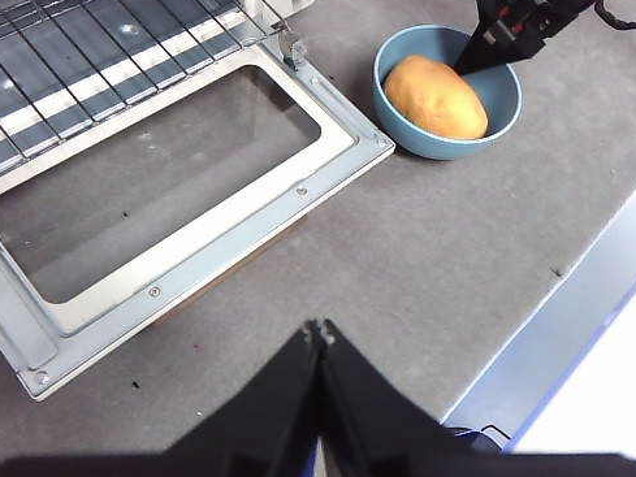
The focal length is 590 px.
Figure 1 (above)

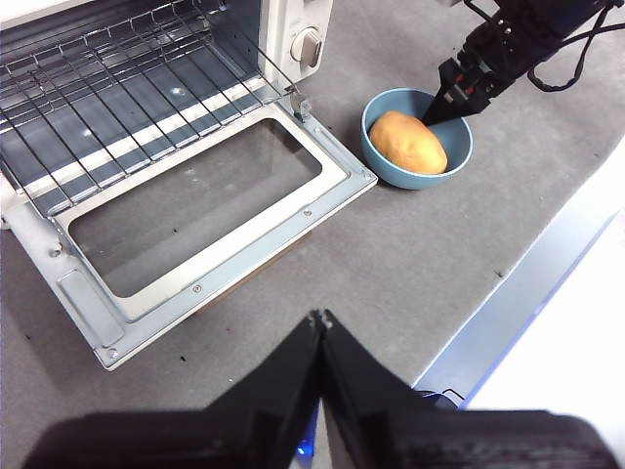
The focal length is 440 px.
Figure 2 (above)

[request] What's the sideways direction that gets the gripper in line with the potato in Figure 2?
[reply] right
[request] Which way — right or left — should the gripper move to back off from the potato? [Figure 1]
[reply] left
